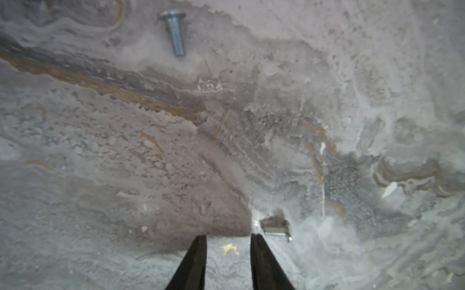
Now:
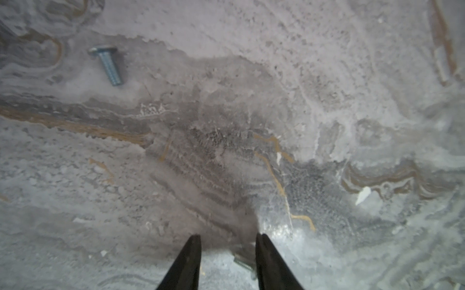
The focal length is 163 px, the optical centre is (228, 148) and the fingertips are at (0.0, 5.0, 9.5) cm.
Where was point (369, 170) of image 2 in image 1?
[399, 167]
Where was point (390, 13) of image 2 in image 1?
[445, 16]
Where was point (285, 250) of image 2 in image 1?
[315, 235]
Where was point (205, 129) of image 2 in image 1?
[258, 112]
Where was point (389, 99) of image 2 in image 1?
[428, 100]
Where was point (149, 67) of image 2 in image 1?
[212, 40]
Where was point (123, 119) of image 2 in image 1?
[179, 93]
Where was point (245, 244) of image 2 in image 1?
[279, 227]
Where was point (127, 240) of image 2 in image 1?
[169, 217]
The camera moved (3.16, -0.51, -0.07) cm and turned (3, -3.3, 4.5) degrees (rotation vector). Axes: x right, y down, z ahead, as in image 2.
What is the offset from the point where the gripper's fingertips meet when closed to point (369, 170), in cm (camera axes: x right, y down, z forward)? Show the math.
Match in image 1: (399, 167)
Lens distortion: small
Without the rotation = (399, 167) rotated by (-3, 3.3, -4.5) degrees = (422, 162)
Disparity in x = 422 - 369 = 53 px
Pixels from centre = 422 - 228 = 194 px
Depth = (focal length · move right - pixels from centre · move ahead) / disparity = (163 · 3.16 - 194 · (-0.07)) / 53 = (515.08 - (-13.58)) / 53 = 528.66 / 53 = 10.0 cm
Right of the camera = (x - centre x) · depth / focal length = (369 - 228) · 10.0 / 163 = 8.7 cm
Down from the camera = (y - centre y) · depth / focal length = (170 - 148) · 10.0 / 163 = 1.3 cm
Offset = (right, down, depth) - fingertips = (8.7, 1.3, 10.0) - (0.0, 5.0, 9.5) = (8.7, -3.7, 0.5) cm
Between the fingers? no
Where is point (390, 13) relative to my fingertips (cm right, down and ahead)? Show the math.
Match in image 1: (445, 16)
Lens distortion: small
Without the rotation = (445, 16) rotated by (-3, 3.3, -4.5) degrees = (451, 3)
Disparity in x = 451 - 390 = 61 px
Pixels from centre = 451 - 228 = 223 px
Depth = (focal length · move right - pixels from centre · move ahead) / disparity = (163 · 3.16 - 223 · (-0.07)) / 61 = (515.08 - (-15.61)) / 61 = 530.69 / 61 = 8.7 cm
Right of the camera ≈ 8.7 cm
Down from the camera ≈ -6.7 cm
Offset = (right, down, depth) - fingertips = (8.7, -6.7, 8.7) - (0.0, 5.0, 9.5) = (8.7, -11.7, -0.8) cm
Between the fingers? no
